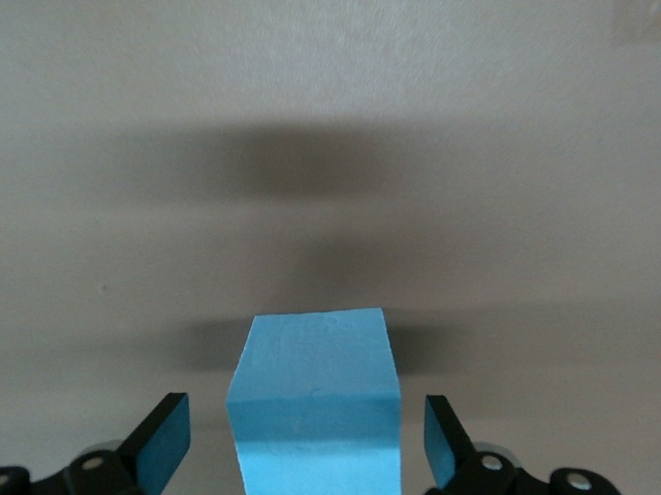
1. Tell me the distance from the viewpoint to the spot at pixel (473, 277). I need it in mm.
Roughly 186 millimetres.
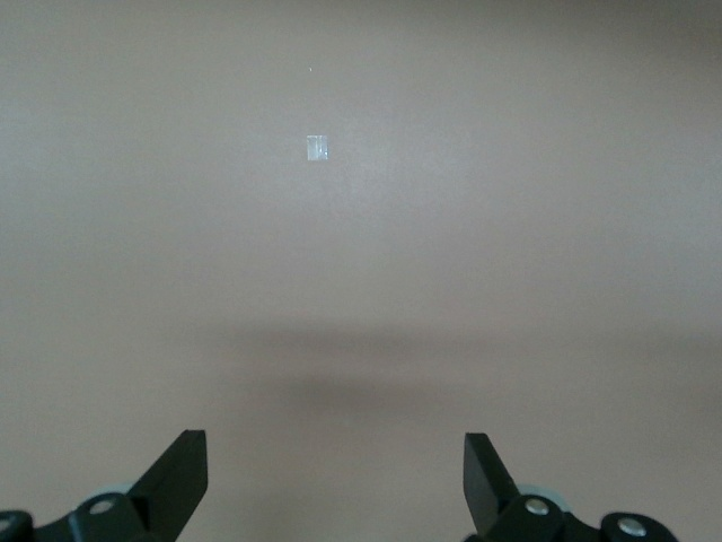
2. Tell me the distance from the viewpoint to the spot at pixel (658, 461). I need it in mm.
Roughly 591 millimetres.
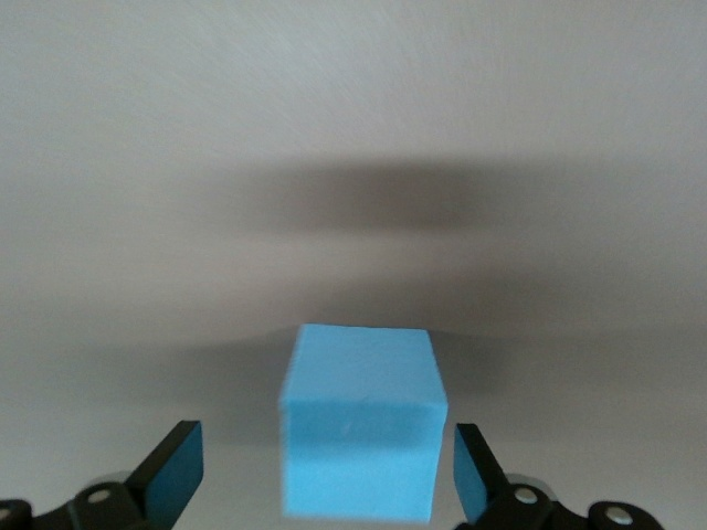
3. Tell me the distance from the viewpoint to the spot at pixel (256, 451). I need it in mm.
Roughly 243 millimetres.
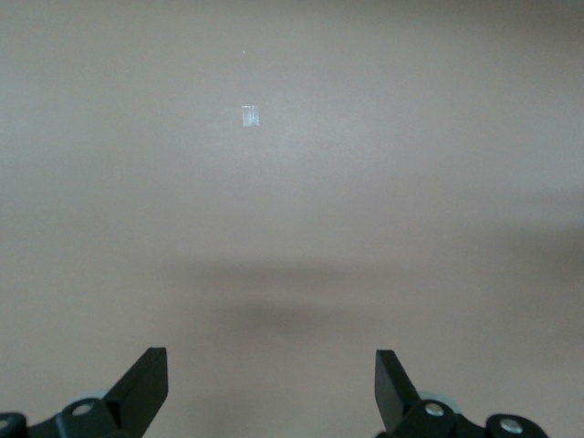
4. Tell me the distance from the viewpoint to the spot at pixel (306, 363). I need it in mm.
Roughly 584 millimetres.
